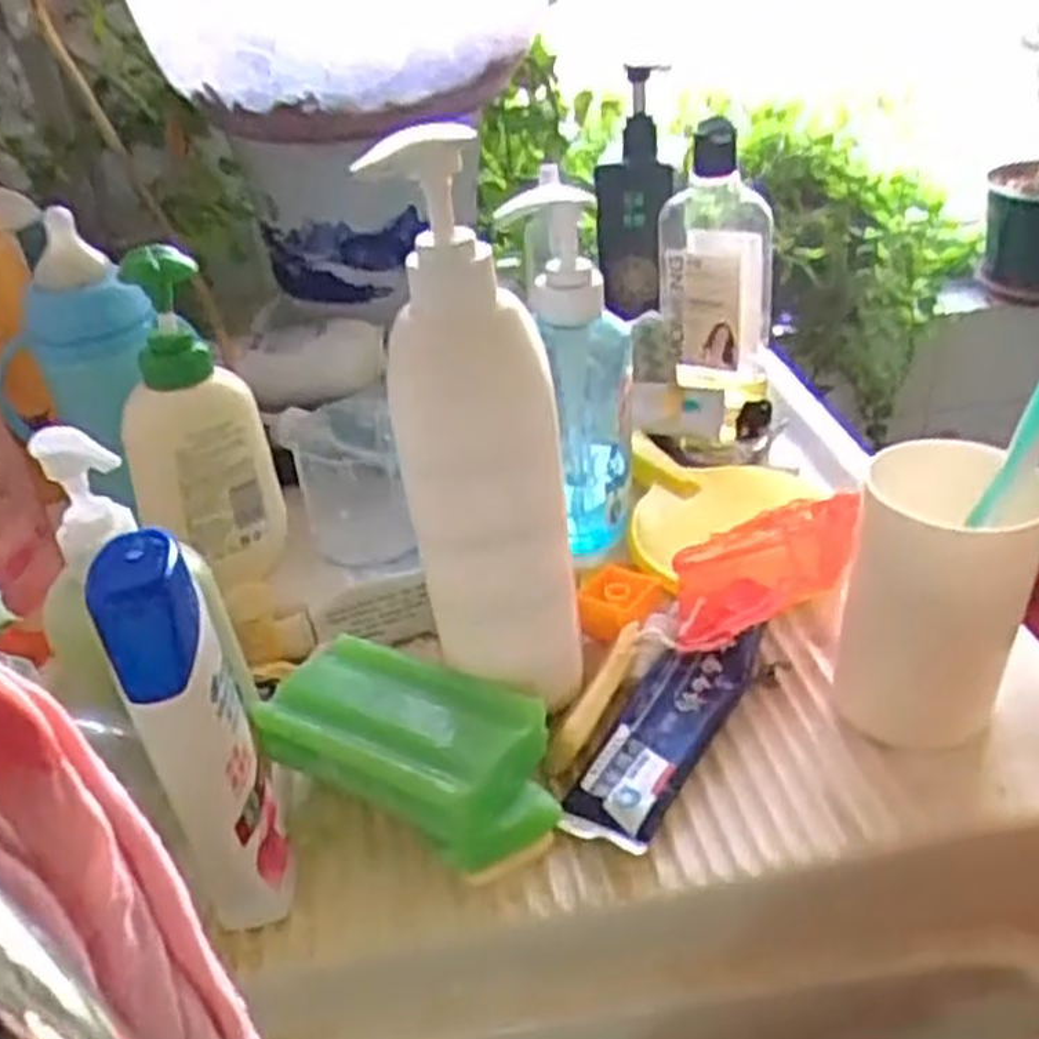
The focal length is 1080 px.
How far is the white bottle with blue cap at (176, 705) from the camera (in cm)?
40.7
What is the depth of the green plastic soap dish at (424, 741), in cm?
47.3
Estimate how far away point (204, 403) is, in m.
0.538
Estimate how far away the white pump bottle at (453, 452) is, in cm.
46.7
